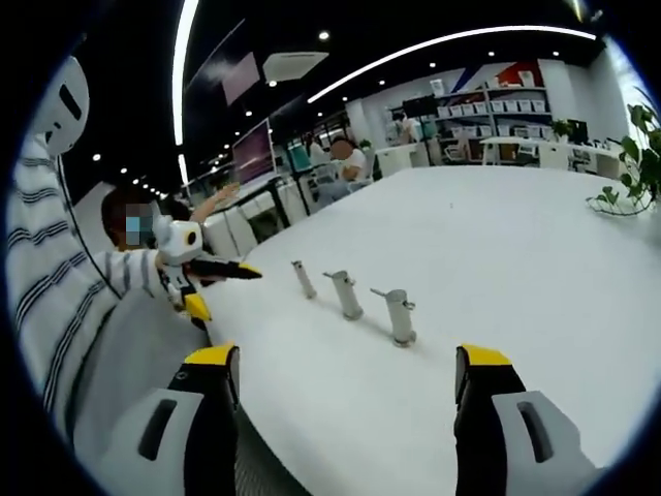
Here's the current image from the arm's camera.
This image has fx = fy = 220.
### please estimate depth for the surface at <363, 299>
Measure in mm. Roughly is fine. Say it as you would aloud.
three hundred millimetres

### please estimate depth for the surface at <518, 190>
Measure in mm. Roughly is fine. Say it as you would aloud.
four hundred sixty-five millimetres

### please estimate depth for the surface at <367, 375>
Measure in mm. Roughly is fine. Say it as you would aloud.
one hundred ninety-one millimetres

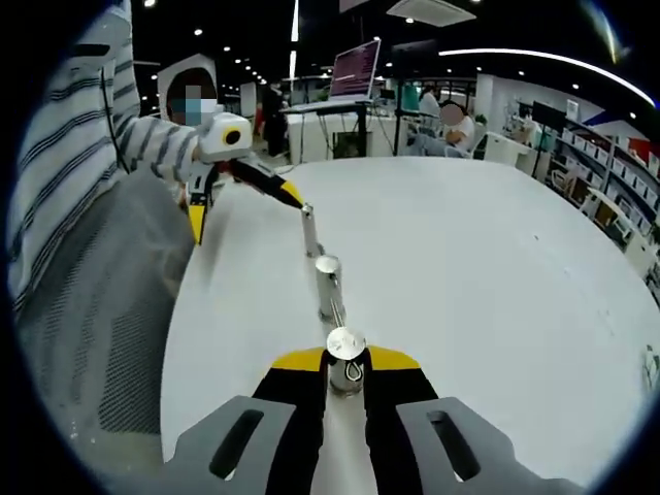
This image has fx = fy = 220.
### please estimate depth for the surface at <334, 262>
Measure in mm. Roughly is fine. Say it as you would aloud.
one hundred sixty millimetres

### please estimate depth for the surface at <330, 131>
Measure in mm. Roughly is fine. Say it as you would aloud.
one thousand nine hundred twenty-two millimetres

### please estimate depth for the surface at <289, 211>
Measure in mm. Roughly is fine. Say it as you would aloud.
three hundred fifty-nine millimetres

